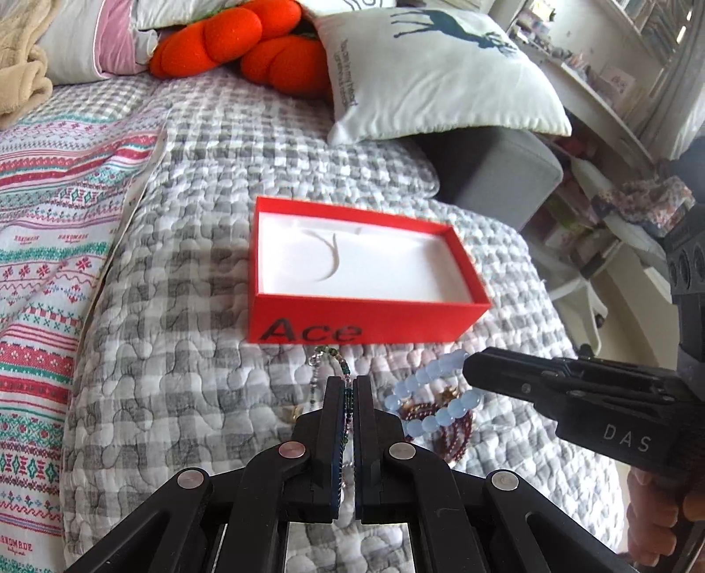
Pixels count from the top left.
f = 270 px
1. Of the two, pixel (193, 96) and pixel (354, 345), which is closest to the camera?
pixel (354, 345)
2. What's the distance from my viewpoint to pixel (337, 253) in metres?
0.252
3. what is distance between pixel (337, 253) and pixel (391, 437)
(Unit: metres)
0.183
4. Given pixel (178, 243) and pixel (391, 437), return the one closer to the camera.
pixel (391, 437)
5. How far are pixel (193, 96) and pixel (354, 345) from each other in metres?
0.532
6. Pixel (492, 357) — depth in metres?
0.173
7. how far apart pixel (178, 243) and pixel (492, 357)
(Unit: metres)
0.256
